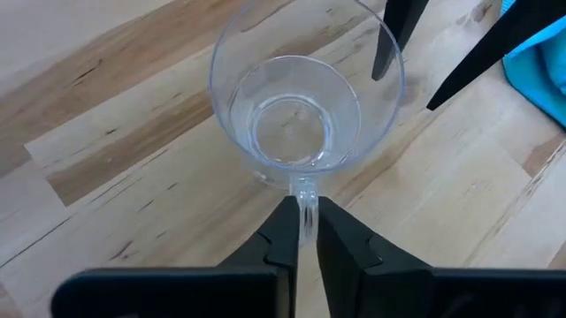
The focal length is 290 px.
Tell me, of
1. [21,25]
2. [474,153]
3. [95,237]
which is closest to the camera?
[95,237]

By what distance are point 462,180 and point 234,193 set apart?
0.549ft

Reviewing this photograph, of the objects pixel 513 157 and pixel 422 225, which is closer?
pixel 422 225

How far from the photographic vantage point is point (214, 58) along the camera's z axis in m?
0.198

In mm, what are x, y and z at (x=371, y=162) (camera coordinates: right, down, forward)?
(61, 1, 202)

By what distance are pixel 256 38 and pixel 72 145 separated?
14.0cm

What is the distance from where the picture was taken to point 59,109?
6.80 inches

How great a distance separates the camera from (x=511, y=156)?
226mm

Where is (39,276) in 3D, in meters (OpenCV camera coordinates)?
(-0.128, 0.060, 0.148)

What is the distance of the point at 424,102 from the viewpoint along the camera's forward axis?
225mm

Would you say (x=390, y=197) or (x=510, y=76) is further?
(x=510, y=76)

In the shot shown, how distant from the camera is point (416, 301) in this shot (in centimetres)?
4.0

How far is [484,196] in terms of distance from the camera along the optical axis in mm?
211

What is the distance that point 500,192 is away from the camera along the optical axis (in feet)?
0.706

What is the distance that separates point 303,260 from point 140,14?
201 mm

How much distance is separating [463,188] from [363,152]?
8.4 cm

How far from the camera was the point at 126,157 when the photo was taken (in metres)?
0.172
